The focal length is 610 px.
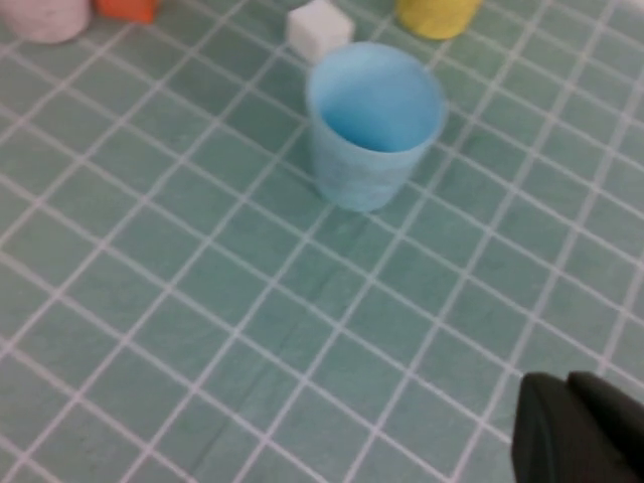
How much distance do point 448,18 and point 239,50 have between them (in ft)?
0.53

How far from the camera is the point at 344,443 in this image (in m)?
0.35

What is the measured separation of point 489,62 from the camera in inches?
19.46

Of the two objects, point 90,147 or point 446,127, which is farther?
point 446,127

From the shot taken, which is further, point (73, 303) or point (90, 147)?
point (90, 147)

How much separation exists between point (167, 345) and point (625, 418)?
297mm

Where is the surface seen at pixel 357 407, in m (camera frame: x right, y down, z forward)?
(0.025, 0.092, 0.356)

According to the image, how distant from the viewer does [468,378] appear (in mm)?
373

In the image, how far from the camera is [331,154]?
0.35m

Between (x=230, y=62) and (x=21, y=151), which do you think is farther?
(x=230, y=62)

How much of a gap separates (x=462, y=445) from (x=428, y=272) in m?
0.11

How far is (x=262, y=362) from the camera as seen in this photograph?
1.180ft

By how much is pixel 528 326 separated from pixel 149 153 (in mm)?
274

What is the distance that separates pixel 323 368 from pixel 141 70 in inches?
9.84

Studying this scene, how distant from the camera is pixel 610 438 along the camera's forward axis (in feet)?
0.29

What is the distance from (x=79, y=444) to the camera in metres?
0.33

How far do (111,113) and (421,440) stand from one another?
11.57 inches

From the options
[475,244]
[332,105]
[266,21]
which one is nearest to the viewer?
[332,105]

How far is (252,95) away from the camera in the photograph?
0.44 meters

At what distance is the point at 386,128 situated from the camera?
1.348ft

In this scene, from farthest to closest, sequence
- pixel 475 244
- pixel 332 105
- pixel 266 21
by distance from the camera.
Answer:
pixel 266 21 → pixel 475 244 → pixel 332 105

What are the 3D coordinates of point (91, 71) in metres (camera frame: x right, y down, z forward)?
(-0.158, -0.126, 0.432)

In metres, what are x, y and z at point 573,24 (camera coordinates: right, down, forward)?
(0.223, -0.195, 0.530)
